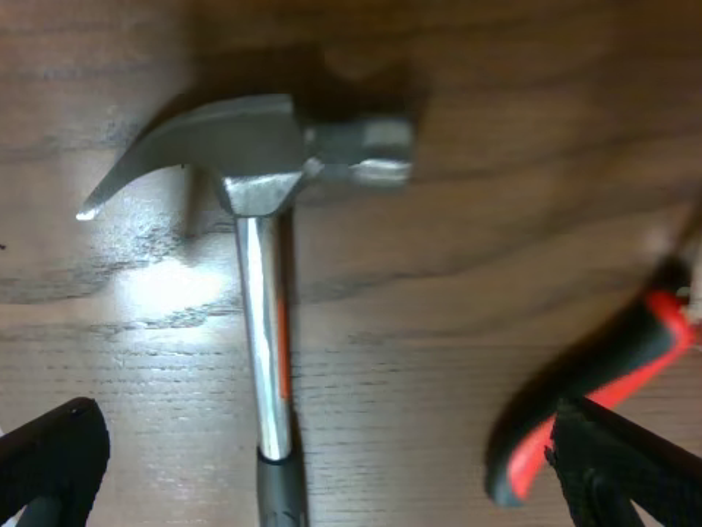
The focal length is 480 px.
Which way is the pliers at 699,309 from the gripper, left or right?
right
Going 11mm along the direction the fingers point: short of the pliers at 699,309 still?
Yep.
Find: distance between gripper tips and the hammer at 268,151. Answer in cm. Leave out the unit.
6
